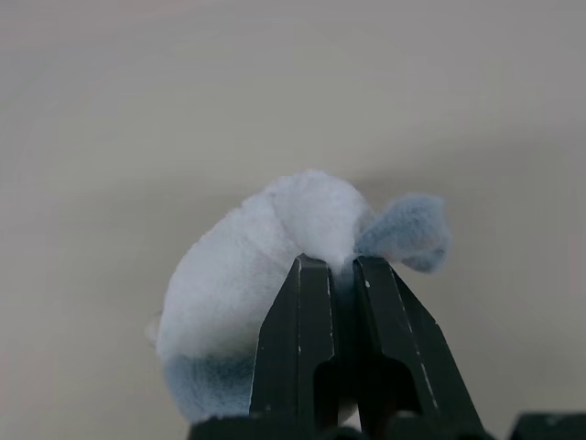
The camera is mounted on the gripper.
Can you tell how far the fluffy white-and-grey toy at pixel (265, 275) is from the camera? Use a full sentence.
From where the picture was taken, the fluffy white-and-grey toy at pixel (265, 275) is about 10.0 centimeters away.
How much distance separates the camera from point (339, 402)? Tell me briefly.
The camera's distance to point (339, 402) comes out to 6.6 centimeters.
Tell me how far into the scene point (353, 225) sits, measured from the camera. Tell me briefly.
Looking through the camera, point (353, 225) is about 8.9 centimeters away.
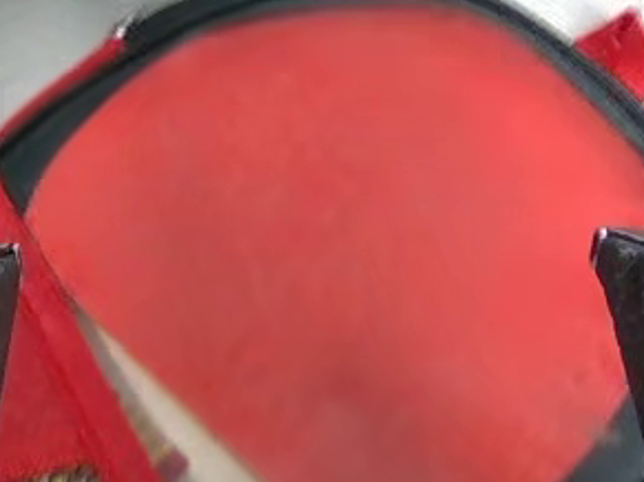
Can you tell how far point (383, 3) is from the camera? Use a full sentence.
From where the picture was taken, point (383, 3) is about 24.4 centimeters away.
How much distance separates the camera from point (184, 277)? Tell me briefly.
The camera's distance to point (184, 277) comes out to 21.0 centimeters.
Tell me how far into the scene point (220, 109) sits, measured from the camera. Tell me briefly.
Looking through the camera, point (220, 109) is about 22.7 centimeters away.
